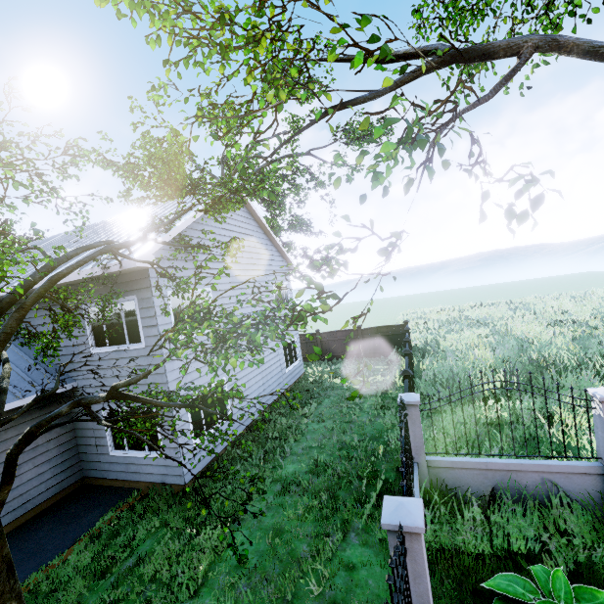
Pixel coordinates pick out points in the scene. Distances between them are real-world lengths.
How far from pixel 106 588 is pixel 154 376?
164 inches

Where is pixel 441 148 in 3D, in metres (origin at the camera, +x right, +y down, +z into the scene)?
(1.22, -1.34, 2.75)

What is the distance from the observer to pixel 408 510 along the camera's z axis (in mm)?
3334

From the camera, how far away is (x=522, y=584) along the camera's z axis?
4.32m

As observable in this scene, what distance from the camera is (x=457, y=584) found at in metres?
4.82

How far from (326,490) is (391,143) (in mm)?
7406

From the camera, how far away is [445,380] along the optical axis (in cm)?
1291

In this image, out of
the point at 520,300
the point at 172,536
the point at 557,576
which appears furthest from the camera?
the point at 520,300

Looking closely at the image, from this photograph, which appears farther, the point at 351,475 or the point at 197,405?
the point at 351,475

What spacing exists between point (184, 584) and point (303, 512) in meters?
2.48

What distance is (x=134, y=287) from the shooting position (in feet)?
26.7

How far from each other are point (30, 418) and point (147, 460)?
3.29 metres

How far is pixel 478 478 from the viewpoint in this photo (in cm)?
621

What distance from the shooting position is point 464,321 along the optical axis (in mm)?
25647

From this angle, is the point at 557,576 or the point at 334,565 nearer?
the point at 557,576

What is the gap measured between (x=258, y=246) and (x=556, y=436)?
39.6ft

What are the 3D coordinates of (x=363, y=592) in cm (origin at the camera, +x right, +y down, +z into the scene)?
(97, 458, 491)

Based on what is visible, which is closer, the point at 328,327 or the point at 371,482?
the point at 371,482

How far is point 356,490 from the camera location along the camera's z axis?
23.9 feet

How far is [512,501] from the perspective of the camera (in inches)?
238

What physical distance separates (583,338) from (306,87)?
19.7m

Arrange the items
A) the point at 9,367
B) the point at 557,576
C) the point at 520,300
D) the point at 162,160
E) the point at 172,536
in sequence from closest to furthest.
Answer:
the point at 557,576, the point at 9,367, the point at 172,536, the point at 162,160, the point at 520,300

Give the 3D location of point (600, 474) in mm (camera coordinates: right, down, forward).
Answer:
(5297, 3057, 5561)
